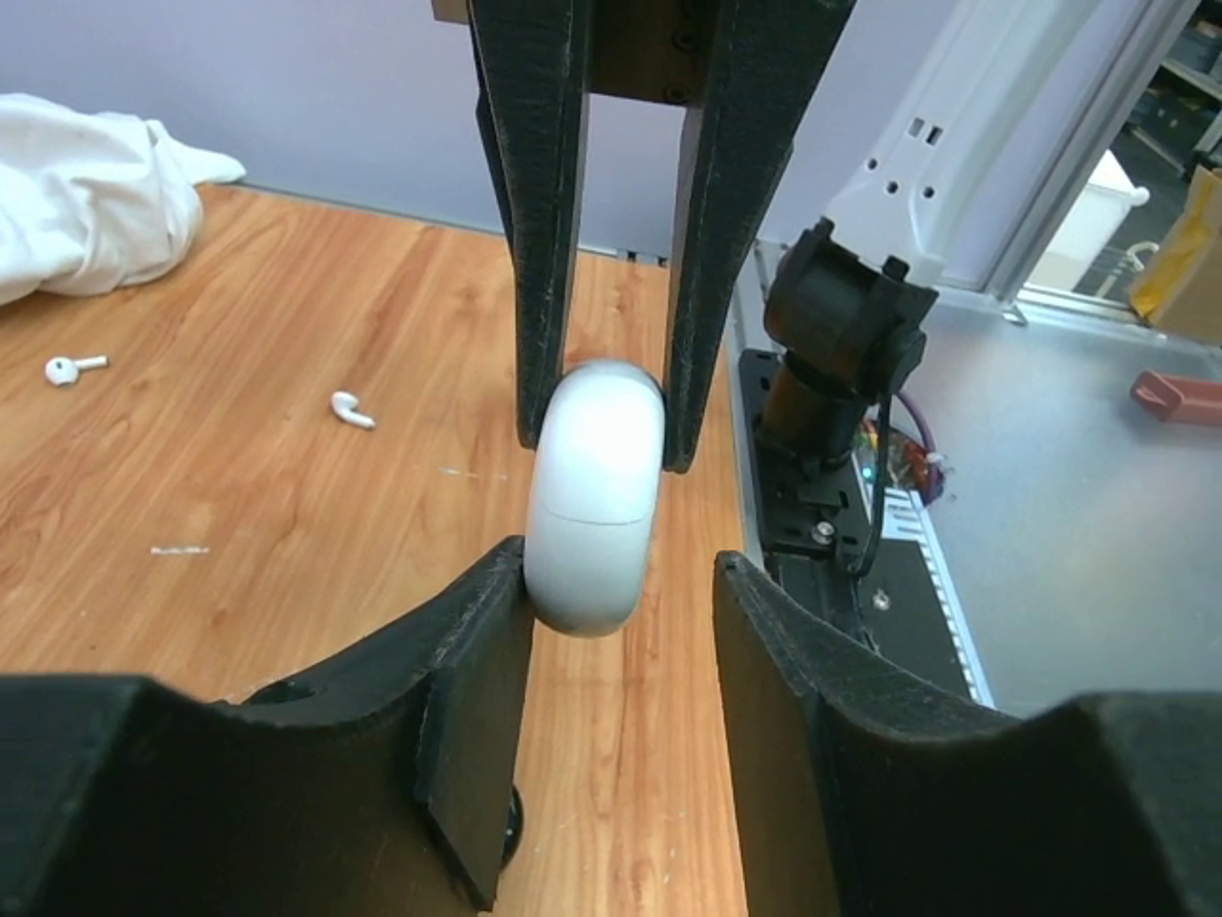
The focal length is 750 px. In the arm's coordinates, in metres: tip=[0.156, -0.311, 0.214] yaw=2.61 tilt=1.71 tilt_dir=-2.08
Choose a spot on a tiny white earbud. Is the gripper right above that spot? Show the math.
Tiny white earbud: pixel (346, 402)
Spot straight below the gripper: (619, 557)
Gap right in the picture ≈ -0.147 m
Gap up in the picture ≈ 0.260 m
Picture right, in the arm's axes = (cos(yaw), sin(yaw)) = (cos(2.61), sin(2.61)) = (-0.862, 0.507)
Picture up, in the arm's axes = (-sin(yaw), cos(yaw)) = (-0.507, -0.862)
Move = gap right · picture right + gap up · picture up = -0.147 · (-0.862, 0.507) + 0.260 · (-0.507, -0.862) = (-0.005, -0.299) m
New position = tip + move = (0.156, -0.311) + (-0.005, -0.299) = (0.151, -0.610) m
Distance to move = √((-0.005)² + (-0.299)²) = 0.299 m
Lined up (within 0.02 m)? 0.299 ≥ 0.02, so no
